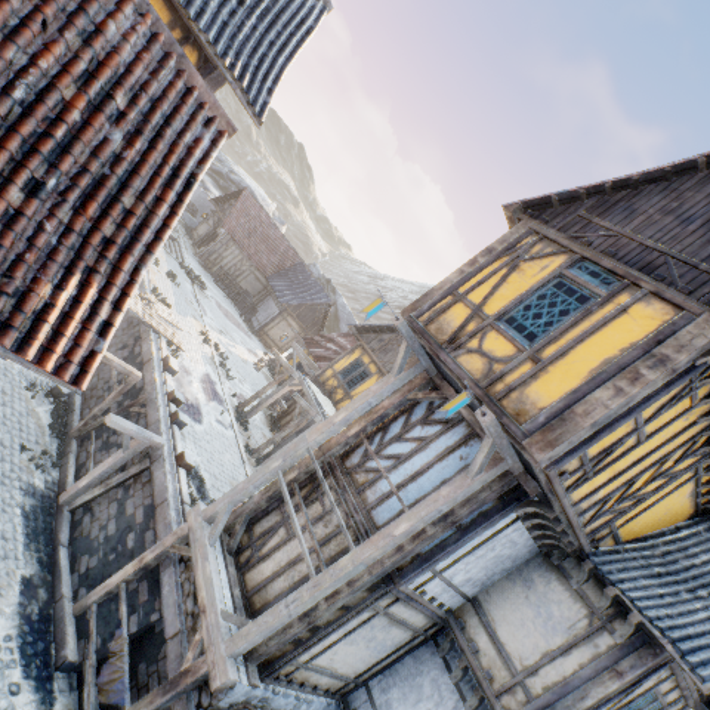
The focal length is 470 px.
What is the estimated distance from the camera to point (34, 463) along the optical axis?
12.6 metres

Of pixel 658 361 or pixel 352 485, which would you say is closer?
pixel 658 361

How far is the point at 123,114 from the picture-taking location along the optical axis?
4.87 m

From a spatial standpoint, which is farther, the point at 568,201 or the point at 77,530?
the point at 77,530

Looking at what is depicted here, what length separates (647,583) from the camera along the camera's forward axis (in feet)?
29.0

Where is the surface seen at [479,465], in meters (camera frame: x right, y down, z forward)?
(1.93, 1.73, 7.62)

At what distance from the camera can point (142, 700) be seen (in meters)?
8.11

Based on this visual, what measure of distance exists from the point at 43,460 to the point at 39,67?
39.9 ft

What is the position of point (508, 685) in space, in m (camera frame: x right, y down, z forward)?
(2.68, 5.86, 8.74)

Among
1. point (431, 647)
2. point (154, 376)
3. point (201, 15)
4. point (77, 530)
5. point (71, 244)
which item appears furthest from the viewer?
point (154, 376)

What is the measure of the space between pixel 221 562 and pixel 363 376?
13.8 metres

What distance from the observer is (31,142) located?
417 centimetres

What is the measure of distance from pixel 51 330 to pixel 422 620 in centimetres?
875

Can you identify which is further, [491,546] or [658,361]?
[491,546]

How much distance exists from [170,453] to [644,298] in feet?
36.9

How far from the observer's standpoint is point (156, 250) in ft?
17.8

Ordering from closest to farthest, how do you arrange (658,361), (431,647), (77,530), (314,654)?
(658,361) < (314,654) < (431,647) < (77,530)

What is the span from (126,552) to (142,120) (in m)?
9.66

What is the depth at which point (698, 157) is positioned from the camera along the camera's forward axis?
812cm

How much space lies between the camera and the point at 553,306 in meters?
7.90

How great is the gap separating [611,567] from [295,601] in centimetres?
568

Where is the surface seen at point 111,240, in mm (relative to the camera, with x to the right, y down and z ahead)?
(-2666, -1250, 4963)

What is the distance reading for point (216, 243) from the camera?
33.5m
